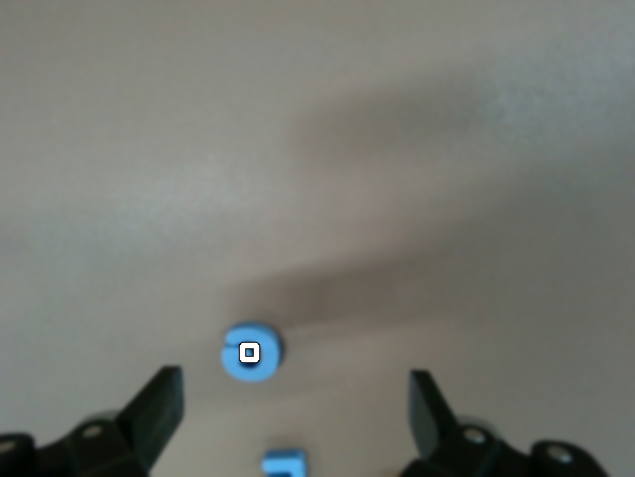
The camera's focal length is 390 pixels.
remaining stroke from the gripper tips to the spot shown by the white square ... 0.05 metres
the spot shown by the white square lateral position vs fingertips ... left by 0.03 metres
